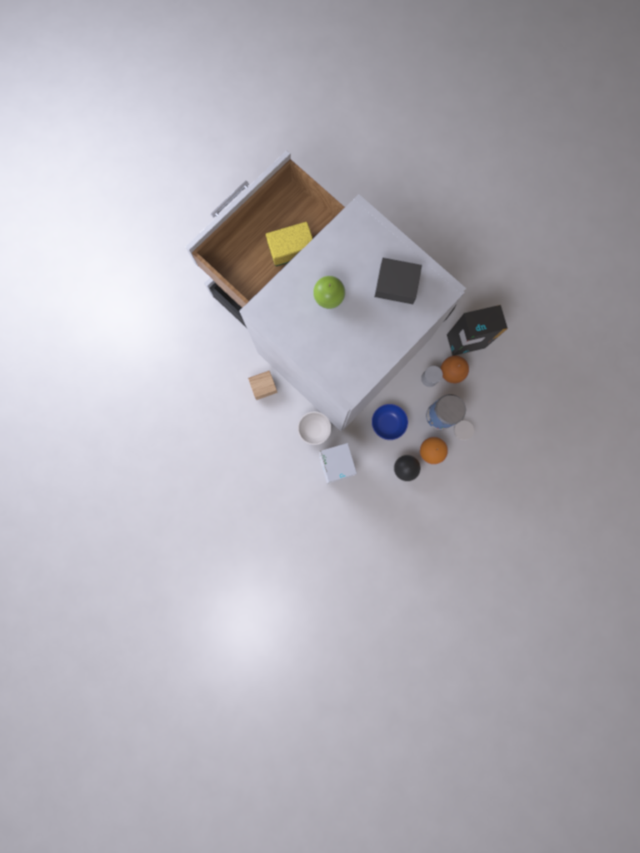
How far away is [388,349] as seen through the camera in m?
0.999

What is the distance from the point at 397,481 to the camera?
49.94 inches

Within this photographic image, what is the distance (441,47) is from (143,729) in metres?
1.988

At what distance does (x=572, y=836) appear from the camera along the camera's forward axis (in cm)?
116.0

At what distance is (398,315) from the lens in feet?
3.308

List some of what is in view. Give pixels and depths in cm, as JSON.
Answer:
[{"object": "ball", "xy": [407, 468], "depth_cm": 120.7}]

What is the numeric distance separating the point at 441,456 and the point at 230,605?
0.635 metres

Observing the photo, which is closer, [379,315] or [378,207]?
[379,315]

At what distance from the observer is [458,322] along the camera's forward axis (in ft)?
3.967

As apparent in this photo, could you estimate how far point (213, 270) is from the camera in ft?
3.456

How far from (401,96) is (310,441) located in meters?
1.022

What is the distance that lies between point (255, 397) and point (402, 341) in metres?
0.431

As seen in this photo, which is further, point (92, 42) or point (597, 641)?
point (92, 42)

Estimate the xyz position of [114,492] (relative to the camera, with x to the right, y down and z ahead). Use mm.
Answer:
(-521, 168, 1262)

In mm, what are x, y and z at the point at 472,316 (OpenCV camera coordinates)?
(356, -257, 1160)

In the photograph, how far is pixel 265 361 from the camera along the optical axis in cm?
130.9

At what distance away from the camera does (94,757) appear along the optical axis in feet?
3.868

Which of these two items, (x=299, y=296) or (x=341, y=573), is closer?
(x=299, y=296)
